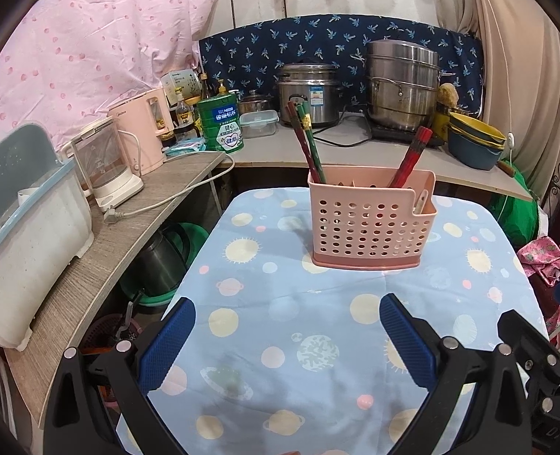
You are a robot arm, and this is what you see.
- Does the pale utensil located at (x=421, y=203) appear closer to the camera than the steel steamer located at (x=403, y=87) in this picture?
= Yes.
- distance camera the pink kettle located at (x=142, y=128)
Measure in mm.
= 530
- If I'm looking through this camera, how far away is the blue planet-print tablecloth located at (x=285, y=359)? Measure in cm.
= 24.7
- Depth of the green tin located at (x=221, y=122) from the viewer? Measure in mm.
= 613
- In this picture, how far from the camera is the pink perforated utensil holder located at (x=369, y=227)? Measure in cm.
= 29.0
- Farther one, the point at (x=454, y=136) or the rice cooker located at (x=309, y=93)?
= rice cooker located at (x=309, y=93)
